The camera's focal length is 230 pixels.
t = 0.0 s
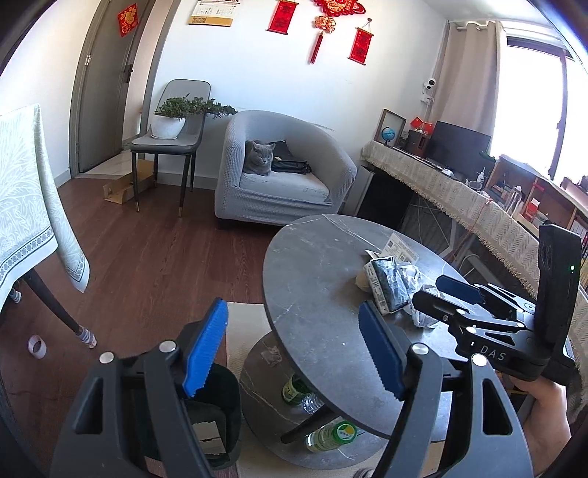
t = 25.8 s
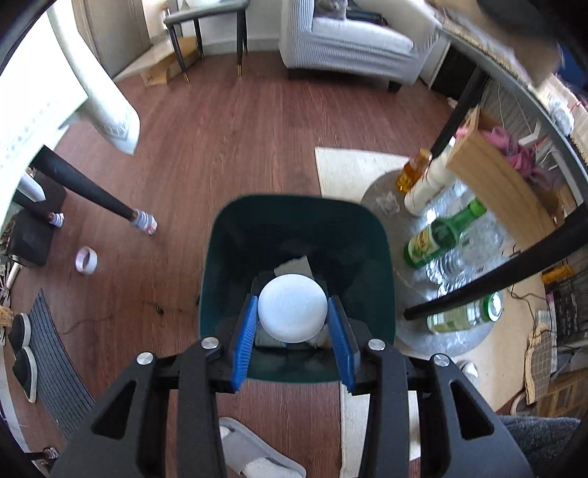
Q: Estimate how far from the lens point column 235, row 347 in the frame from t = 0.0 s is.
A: Roughly 69.1 cm.
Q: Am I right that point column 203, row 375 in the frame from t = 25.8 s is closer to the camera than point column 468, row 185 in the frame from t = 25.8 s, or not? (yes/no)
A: Yes
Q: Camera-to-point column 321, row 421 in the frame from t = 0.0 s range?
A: I'd say 25.3 cm.
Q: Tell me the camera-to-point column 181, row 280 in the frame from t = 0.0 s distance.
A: 86.0 cm from the camera.
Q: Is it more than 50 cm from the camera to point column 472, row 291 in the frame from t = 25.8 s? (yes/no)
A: No
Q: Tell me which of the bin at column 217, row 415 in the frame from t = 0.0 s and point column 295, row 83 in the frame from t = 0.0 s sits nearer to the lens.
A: That's the bin at column 217, row 415 in the frame from t = 0.0 s.
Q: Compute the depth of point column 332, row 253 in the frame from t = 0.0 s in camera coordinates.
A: Around 35.9 cm.
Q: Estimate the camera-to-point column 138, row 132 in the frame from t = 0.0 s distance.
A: It's roughly 233.3 cm from the lens.
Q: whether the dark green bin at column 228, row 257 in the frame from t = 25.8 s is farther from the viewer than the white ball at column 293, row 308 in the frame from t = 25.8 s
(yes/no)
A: Yes
